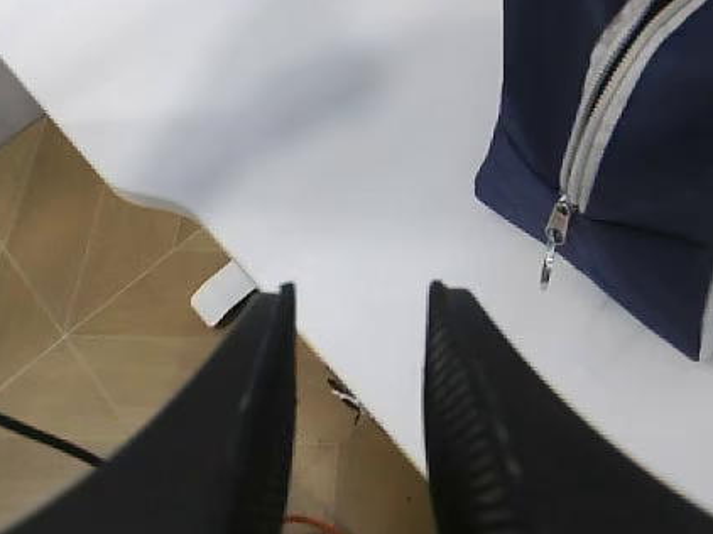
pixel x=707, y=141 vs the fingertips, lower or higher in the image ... higher
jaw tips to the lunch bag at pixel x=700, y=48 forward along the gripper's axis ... 14.3cm
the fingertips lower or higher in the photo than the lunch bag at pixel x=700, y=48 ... lower
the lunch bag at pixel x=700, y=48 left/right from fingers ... right by 10.7cm
